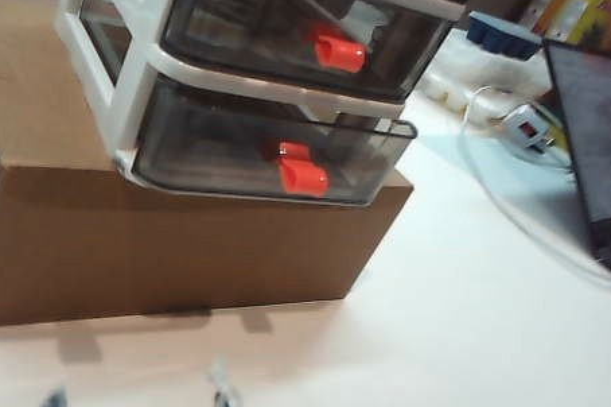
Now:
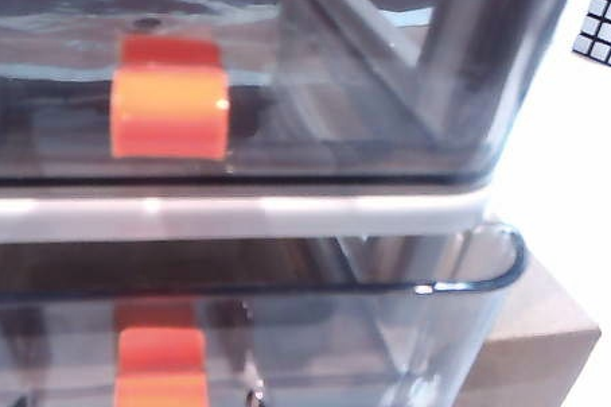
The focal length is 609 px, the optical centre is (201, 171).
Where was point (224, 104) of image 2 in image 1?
[349, 53]
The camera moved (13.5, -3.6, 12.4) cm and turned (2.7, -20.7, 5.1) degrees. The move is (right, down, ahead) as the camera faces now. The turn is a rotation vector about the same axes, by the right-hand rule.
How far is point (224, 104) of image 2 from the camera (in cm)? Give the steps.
Match in image 1: (349, 53)
Lens distortion: small
Without the rotation = (349, 53) rotated by (-2.7, 20.7, -5.1) degrees = (601, 40)
Shift in x = 601 - 224 = 377 px
Pixels from centre = 601 - 201 = 400 px
Depth = (focal length * move right - pixels from centre * move ahead) / shift = (609 * 13.5 - 400 * 12.4) / 377 = (8221.5 - 4960) / 377 = 3261.5 / 377 = 8.7 cm
